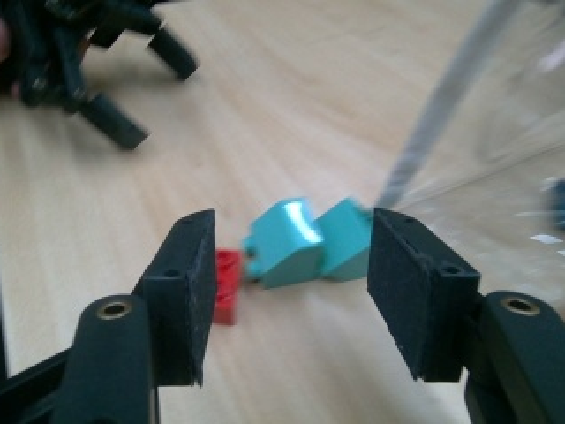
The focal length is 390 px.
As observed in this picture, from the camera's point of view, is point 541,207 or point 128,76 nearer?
point 541,207

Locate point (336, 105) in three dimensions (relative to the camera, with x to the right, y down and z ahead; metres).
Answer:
(0.043, -0.086, 0.310)

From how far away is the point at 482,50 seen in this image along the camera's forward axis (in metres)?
0.138

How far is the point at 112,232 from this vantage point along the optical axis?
21.5cm

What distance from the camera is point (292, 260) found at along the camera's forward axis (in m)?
0.185

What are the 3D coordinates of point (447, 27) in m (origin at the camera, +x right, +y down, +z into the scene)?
(0.174, -0.195, 0.413)

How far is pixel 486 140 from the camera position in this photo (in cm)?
29.0

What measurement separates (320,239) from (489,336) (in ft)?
0.389

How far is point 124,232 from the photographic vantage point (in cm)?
21.6

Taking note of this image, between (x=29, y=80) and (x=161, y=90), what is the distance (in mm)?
114

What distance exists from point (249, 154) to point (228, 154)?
1.5 cm

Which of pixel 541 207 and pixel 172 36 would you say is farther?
pixel 172 36

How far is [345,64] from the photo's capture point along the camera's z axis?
353 millimetres

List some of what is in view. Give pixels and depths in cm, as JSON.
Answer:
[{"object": "teal blocks", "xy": [304, 241], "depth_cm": 18.1}]

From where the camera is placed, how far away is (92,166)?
0.249 meters

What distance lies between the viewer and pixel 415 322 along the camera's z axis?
7.9cm

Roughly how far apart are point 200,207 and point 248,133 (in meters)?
0.078
